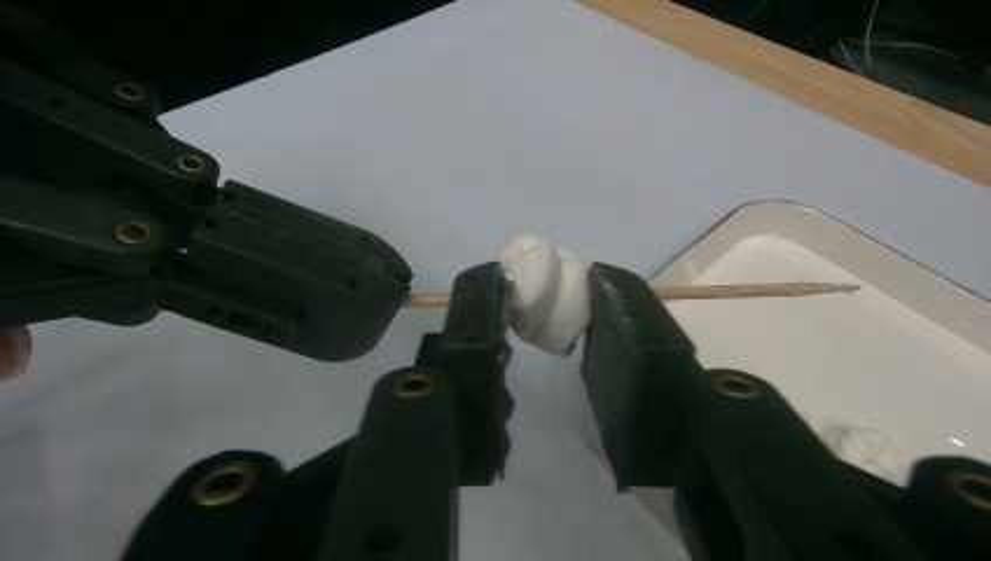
est. length of the marshmallow at pixel 545,269 - 2.1 cm.
the marshmallow at pixel 545,269 depth (from camera) - 9.3 cm.
the marshmallow at pixel 545,269 width - 1.4 cm.
